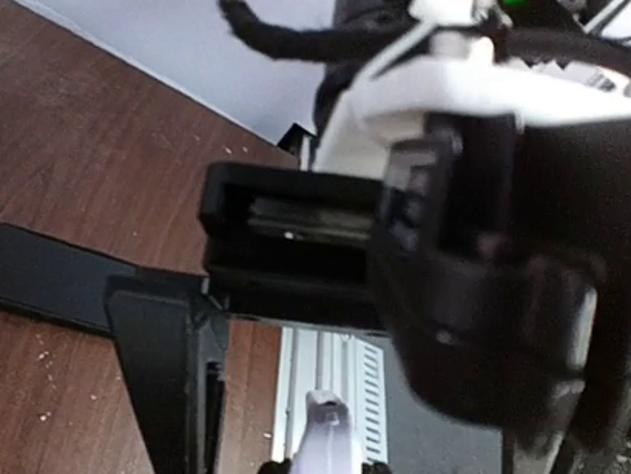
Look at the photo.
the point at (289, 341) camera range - 51.0 cm
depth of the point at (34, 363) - 34.1 cm
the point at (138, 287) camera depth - 10.2 cm
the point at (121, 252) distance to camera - 45.2 cm
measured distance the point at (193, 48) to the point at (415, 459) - 59.0 cm
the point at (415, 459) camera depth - 50.3 cm
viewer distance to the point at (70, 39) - 58.9 cm
